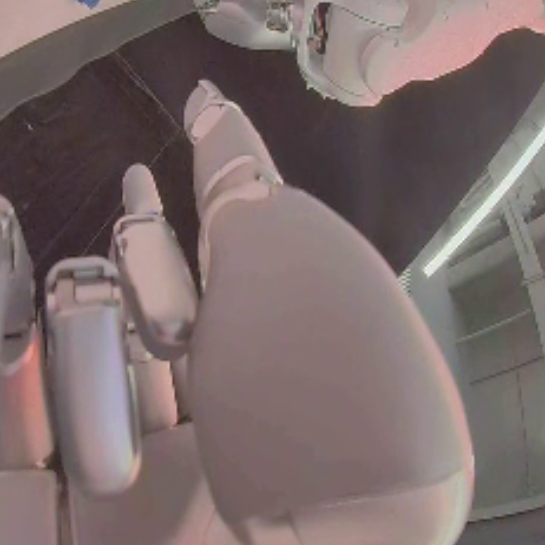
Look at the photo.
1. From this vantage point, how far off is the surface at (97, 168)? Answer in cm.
Its depth is about 73.4 centimeters.
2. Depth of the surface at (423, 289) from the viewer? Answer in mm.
2510 millimeters, roughly.
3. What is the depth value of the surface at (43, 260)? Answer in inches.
It's roughly 25.2 inches from the lens.
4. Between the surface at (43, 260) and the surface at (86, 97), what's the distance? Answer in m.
0.359 meters or so.
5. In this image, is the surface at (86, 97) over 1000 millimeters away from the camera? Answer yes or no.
No.
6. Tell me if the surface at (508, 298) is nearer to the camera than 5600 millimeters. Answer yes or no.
Yes.
